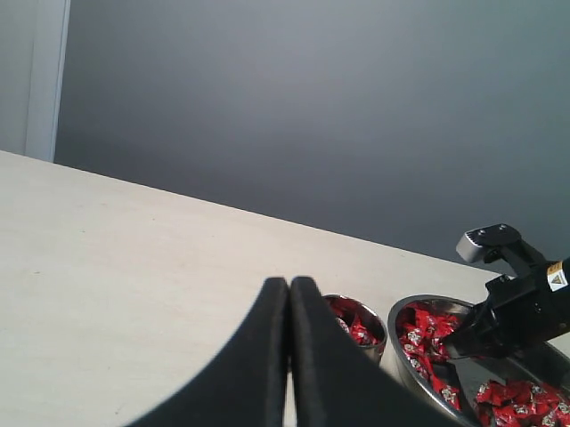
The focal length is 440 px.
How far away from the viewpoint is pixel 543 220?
38.50 inches

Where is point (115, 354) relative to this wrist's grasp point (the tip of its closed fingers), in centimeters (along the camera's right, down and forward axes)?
(-14.8, 10.8, 26.5)

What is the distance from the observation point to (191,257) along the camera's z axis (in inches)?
22.23

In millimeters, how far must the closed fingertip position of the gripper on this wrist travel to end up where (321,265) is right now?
540

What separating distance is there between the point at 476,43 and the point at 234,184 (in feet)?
1.786

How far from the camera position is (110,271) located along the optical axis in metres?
0.487

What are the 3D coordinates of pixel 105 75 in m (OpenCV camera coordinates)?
(-0.333, -0.222, 0.827)

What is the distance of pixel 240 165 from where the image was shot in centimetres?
90.2

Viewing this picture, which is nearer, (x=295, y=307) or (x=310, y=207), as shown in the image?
(x=295, y=307)

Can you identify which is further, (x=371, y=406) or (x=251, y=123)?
(x=251, y=123)

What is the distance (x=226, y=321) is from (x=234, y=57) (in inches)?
20.76

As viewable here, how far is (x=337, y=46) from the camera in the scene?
2.703 ft

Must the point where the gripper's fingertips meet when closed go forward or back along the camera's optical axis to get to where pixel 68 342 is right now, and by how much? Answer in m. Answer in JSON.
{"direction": "forward", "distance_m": 0.259}

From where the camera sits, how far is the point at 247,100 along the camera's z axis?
2.797ft

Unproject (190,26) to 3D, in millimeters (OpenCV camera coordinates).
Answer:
(-168, -303, 798)

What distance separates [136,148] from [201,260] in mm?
404

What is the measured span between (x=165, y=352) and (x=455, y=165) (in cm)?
73.6

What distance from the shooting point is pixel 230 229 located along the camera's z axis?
0.672 meters

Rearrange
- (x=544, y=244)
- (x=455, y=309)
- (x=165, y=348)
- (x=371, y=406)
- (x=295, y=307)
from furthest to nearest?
(x=544, y=244) > (x=455, y=309) > (x=165, y=348) > (x=295, y=307) > (x=371, y=406)

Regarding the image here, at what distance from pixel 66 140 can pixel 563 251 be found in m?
1.090

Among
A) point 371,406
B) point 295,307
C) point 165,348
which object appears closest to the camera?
point 371,406

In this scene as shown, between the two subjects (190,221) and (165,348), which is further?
(190,221)

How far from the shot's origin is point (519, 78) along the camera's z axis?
872mm

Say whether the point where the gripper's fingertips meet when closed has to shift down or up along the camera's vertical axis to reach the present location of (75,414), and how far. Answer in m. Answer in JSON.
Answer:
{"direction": "down", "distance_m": 0.129}

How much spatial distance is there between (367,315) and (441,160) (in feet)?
1.769

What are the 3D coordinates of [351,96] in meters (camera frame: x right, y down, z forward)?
(0.134, -0.191, 0.862)

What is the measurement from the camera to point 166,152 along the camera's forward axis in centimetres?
88.5
